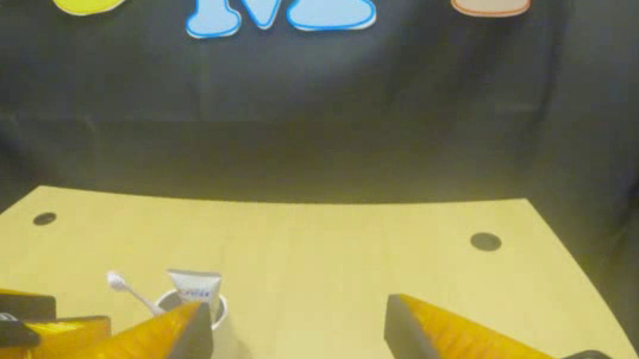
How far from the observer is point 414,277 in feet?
1.722

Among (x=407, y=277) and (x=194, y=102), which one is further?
(x=194, y=102)

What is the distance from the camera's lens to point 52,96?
28.98 inches

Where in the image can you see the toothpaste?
[195, 287]

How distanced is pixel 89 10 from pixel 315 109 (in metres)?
0.556

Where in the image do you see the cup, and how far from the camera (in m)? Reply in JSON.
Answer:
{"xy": [227, 351], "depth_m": 0.378}

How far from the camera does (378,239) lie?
0.622 m

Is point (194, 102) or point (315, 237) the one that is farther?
point (194, 102)

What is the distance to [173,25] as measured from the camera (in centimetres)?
64.5

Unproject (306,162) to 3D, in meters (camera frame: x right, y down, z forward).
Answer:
(-0.025, -0.037, 0.728)

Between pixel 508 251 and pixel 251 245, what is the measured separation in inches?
16.38

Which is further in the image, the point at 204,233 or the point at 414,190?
the point at 414,190

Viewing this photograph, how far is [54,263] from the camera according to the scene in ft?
1.697

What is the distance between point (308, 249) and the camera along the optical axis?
60.7 centimetres

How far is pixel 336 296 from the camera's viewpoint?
50.4 cm

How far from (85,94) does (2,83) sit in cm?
31.6

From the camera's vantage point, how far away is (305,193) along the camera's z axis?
0.762 m

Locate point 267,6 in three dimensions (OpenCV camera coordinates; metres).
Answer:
(-0.088, -0.341, 0.599)

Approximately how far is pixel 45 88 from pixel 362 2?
2.498ft
